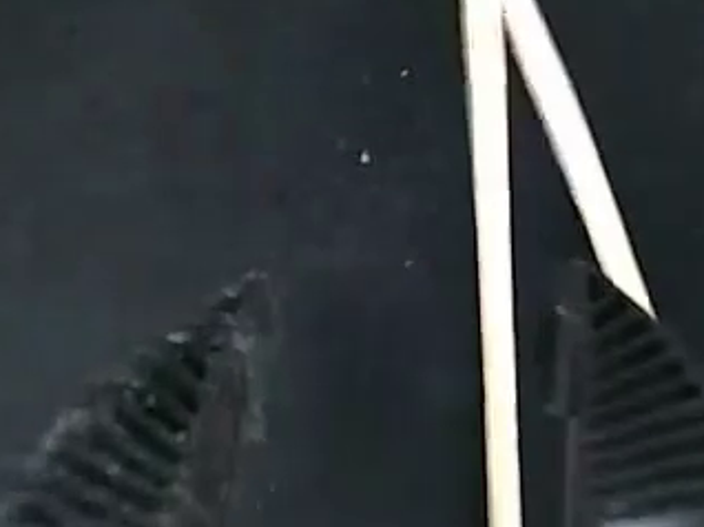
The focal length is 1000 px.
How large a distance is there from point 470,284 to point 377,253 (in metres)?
0.02

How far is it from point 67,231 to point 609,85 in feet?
0.32

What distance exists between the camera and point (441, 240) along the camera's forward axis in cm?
17.9

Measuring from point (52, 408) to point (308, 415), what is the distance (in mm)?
45

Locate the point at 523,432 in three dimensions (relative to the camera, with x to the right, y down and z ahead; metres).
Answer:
(0.033, 0.032, 0.195)

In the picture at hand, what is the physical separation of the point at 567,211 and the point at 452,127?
0.03 m

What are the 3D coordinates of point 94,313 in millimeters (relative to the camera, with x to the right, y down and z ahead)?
(-44, 8, 171)

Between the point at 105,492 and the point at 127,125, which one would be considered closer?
the point at 105,492

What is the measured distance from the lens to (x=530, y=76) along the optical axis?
0.559ft

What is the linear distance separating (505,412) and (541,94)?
2.39 inches

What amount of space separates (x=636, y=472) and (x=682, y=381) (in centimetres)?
1.4

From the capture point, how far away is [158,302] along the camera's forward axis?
0.17 meters

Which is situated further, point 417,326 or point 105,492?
point 417,326

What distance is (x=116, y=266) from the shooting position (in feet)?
0.56

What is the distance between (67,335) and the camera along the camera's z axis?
0.564ft

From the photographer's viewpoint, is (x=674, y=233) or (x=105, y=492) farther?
(x=674, y=233)

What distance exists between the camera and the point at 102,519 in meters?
0.10

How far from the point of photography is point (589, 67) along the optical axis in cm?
17.4

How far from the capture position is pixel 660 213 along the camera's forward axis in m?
0.19

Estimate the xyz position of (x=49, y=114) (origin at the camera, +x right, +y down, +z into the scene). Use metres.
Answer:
(-0.048, -0.024, 0.159)

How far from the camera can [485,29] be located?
0.544 ft
